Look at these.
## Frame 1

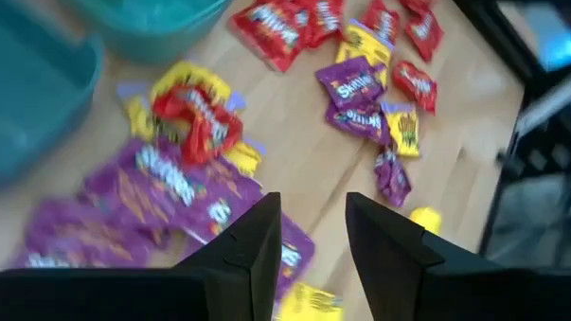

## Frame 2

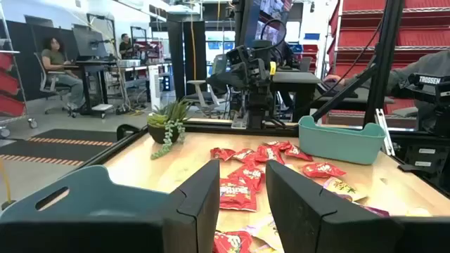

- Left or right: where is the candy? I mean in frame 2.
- right
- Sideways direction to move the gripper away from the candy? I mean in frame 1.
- left
